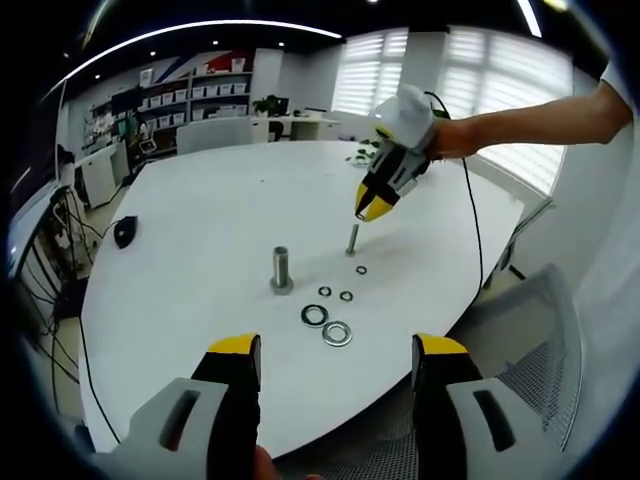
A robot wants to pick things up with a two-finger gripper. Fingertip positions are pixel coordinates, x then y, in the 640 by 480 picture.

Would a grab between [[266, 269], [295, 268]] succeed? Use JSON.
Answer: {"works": true}

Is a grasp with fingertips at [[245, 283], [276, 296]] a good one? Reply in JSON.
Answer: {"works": false, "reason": "misses"}

